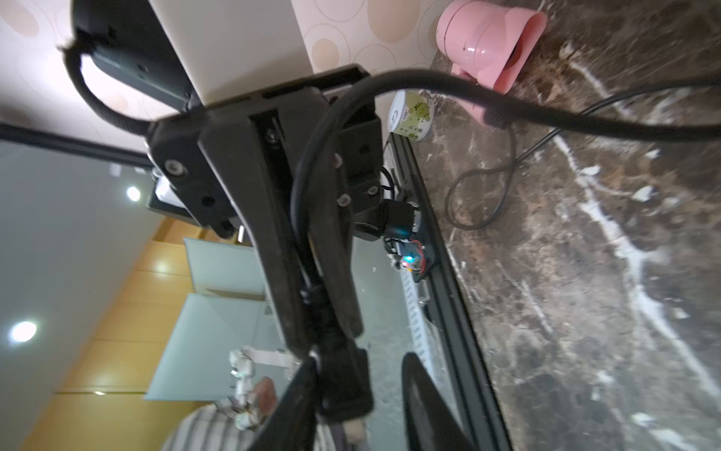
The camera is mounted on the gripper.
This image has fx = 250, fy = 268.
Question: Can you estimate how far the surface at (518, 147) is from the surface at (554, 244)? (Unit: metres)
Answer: about 0.108 m

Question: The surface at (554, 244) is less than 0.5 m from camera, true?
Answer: yes

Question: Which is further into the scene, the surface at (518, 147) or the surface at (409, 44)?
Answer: the surface at (409, 44)

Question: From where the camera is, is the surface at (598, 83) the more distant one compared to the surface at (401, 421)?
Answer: no

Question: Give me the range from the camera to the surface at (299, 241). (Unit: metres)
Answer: about 0.081 m

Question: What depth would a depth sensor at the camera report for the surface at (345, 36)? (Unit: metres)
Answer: about 0.520 m

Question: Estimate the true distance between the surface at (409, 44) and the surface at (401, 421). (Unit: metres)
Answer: about 0.663 m

